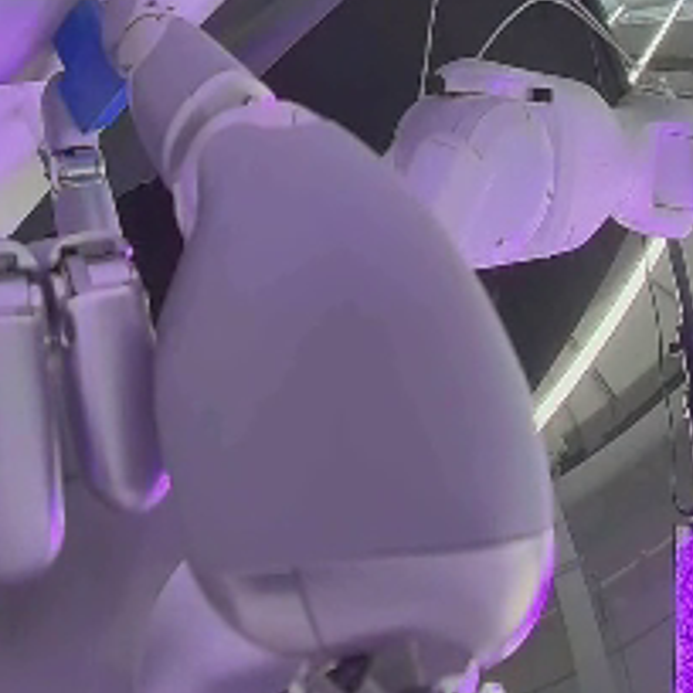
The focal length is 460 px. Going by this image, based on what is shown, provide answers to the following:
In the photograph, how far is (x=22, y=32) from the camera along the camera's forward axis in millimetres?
82

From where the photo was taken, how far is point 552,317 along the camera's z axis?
133.5 cm

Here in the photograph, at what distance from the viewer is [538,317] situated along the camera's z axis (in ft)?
4.292

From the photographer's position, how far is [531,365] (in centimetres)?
133.1

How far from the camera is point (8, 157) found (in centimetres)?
15.4
